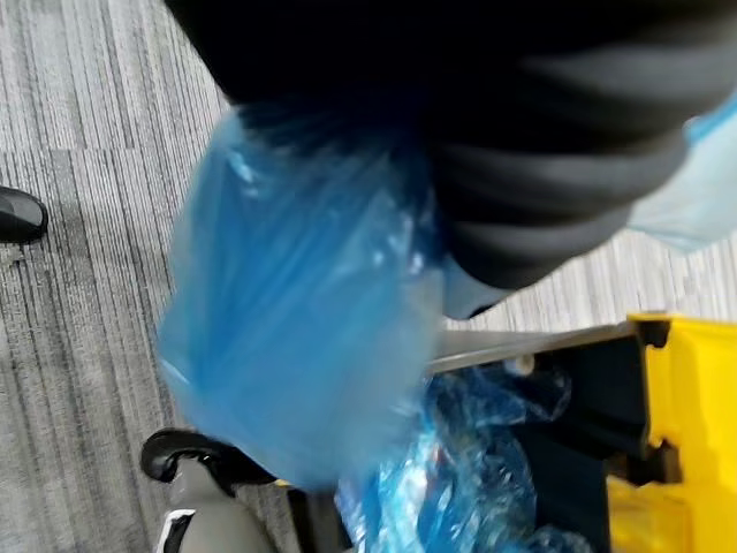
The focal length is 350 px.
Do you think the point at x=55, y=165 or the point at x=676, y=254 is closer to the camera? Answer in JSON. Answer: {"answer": "point at x=55, y=165"}
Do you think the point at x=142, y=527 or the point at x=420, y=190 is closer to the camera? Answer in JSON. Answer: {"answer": "point at x=420, y=190"}
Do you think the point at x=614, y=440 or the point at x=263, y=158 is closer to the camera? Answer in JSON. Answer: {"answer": "point at x=263, y=158"}
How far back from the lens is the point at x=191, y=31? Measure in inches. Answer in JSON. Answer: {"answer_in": 2.4}
